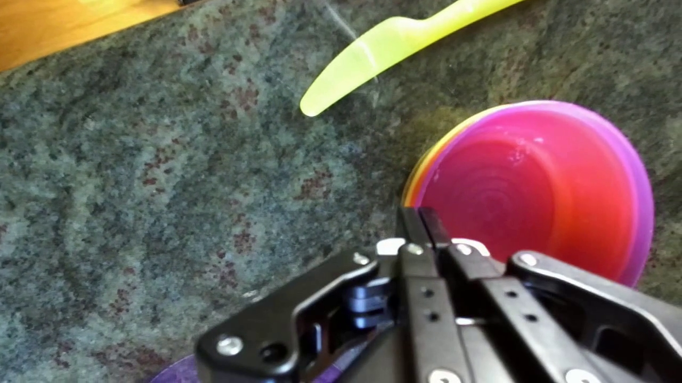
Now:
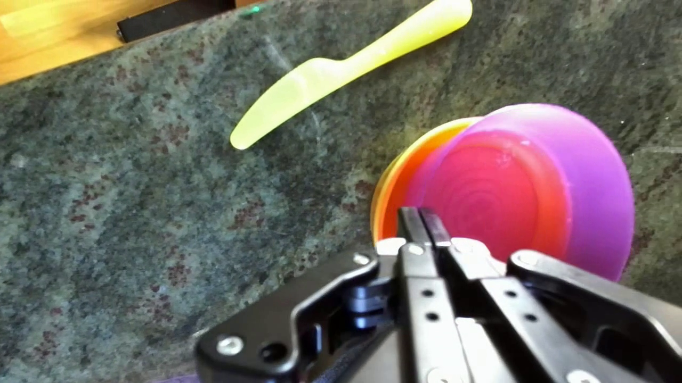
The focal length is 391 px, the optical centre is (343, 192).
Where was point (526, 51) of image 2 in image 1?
[638, 9]
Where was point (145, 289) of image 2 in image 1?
[212, 255]
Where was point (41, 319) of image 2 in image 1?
[116, 277]
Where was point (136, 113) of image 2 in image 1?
[206, 75]
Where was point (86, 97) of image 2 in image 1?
[158, 57]
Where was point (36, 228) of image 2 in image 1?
[111, 189]
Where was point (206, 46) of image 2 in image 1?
[278, 4]
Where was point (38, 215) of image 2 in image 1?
[112, 176]
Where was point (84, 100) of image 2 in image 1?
[157, 61]
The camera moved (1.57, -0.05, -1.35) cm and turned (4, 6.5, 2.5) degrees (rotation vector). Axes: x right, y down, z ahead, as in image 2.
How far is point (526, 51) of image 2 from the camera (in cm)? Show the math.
In image 1: (638, 9)
Lens distortion: small
Without the rotation = (638, 9) rotated by (-4, -6.5, -2.5) degrees = (560, 42)
Parallax in x = 560 - 526 = 34 px
Pixels from centre = 560 - 343 = 217 px
Depth = (focal length × move right - pixels from centre × move ahead) / parallax = (391 × 1.57 - 217 × (-1.35)) / 34 = (613.87 - (-292.95)) / 34 = 906.82 / 34 = 26.7 cm
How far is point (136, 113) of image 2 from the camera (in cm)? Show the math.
In image 1: (206, 75)
Lens distortion: small
Without the rotation = (206, 75) rotated by (-4, -6.5, -2.5) degrees = (152, 107)
Parallax in x = 152 - 136 = 16 px
Pixels from centre = 152 - 343 = -191 px
Depth = (focal length × move right - pixels from centre × move ahead) / parallax = (391 × 1.57 - (-191) × (-1.35)) / 16 = (613.87 - 257.85) / 16 = 356.02 / 16 = 22.3 cm
